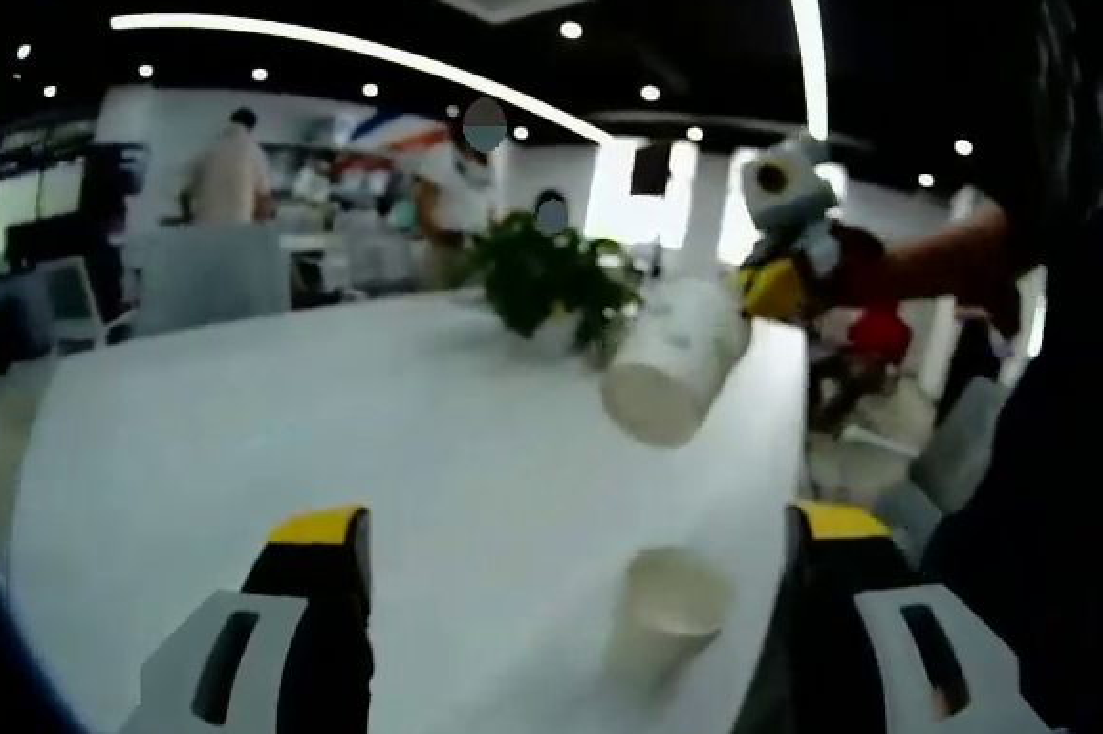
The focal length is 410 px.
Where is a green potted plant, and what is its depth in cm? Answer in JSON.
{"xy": [536, 274], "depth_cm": 77.4}
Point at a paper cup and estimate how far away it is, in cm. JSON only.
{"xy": [675, 356], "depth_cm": 18.5}
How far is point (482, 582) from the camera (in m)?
0.303
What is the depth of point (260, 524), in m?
0.286
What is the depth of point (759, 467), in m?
0.540
